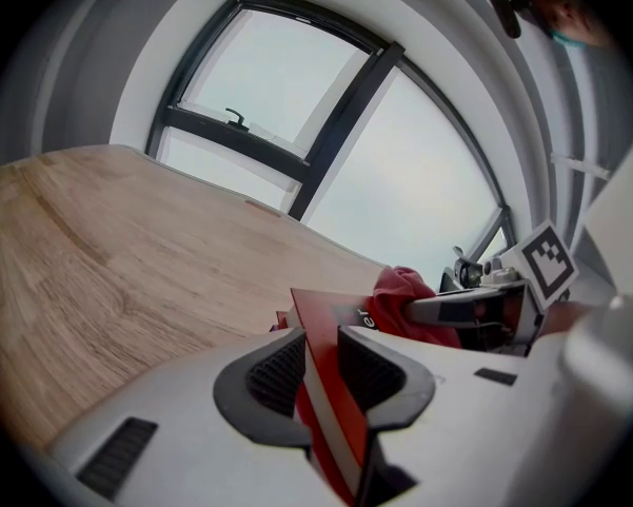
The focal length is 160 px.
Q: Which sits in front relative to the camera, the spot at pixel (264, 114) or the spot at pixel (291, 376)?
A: spot at pixel (291, 376)
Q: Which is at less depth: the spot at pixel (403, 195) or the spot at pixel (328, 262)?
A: spot at pixel (328, 262)
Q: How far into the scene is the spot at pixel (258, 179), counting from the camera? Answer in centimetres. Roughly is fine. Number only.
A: 76
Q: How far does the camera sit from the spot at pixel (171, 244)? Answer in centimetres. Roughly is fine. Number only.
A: 17
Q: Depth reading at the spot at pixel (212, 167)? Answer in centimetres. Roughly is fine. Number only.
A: 70
